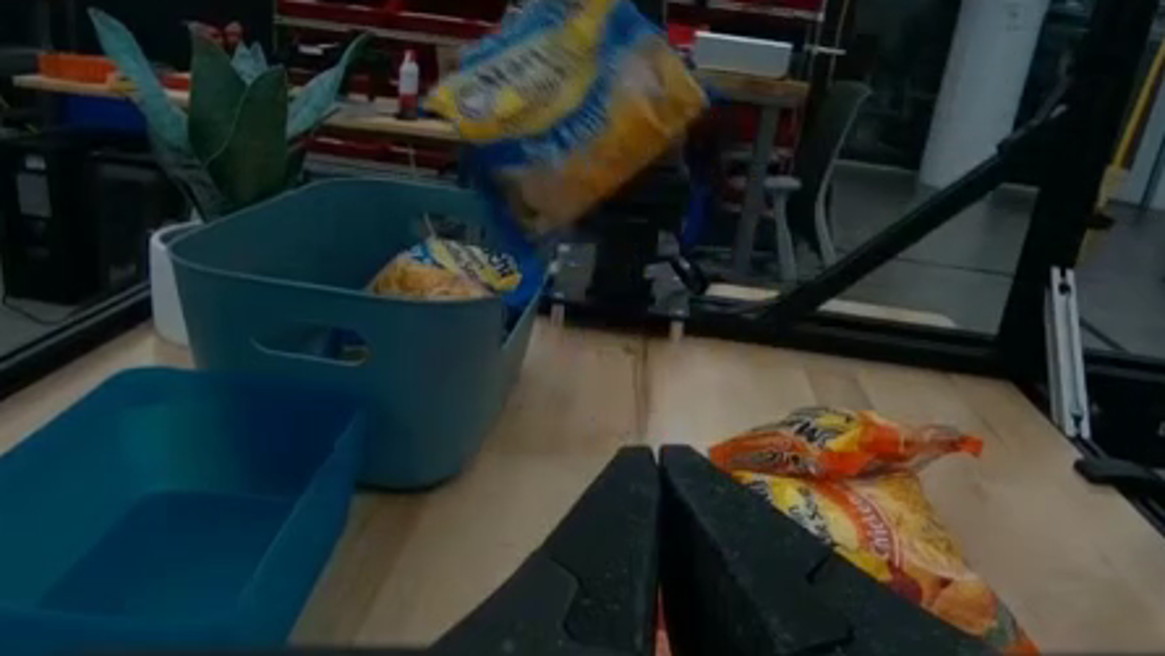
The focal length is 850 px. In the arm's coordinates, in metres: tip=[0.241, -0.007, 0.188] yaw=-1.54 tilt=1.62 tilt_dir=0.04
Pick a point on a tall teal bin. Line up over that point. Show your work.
Tall teal bin: pixel (364, 314)
Where the gripper would land: below the image
Gap right in the image ~ -0.113 m
Gap up in the image ~ 0.303 m
Image right, in the arm's axes = (cos(yaw), sin(yaw)) = (cos(-1.54), sin(-1.54)) = (0.031, -1.000)
Image up, in the arm's axes = (-sin(yaw), cos(yaw)) = (1.000, 0.031)
Move = gap right * image right + gap up * image up = -0.113 * (0.031, -1.000) + 0.303 * (1.000, 0.031) = (0.299, 0.122) m
New position = tip + move = (0.241, -0.007) + (0.299, 0.122) = (0.540, 0.115) m
Length of the move = sqrt(0.299**2 + 0.122**2) = 0.323 m
Lined up before the move (within 0.02 m)? 0.323 >= 0.02, so no
